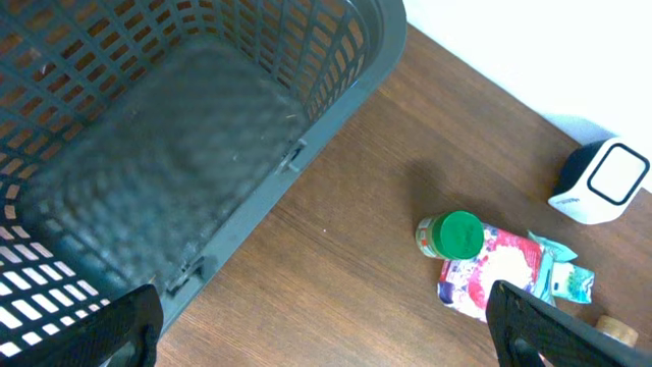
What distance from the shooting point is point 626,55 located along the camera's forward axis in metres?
0.45

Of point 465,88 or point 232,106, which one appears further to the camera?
point 465,88

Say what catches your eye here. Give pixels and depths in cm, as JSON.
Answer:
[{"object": "grey basket", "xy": [153, 122], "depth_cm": 45.7}]

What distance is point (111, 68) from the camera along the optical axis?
406 millimetres

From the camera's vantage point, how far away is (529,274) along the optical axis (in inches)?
18.76

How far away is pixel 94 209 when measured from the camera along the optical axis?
1.403 feet

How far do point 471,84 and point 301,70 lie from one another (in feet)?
1.11

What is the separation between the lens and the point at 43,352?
6.1 cm

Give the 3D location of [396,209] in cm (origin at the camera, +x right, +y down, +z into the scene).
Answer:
(11.1, 3.9, 52.9)

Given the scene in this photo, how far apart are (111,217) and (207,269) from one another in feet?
1.00

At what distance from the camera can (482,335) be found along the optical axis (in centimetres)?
51.5

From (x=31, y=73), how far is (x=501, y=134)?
658mm

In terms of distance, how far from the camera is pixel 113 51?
392 millimetres

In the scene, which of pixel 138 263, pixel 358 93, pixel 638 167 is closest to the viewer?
pixel 358 93

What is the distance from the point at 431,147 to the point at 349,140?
14.1 cm

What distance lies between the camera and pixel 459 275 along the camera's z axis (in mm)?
477

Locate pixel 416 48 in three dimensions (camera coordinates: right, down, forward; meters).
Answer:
(0.158, -0.243, 0.586)

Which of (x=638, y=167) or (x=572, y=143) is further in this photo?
(x=572, y=143)
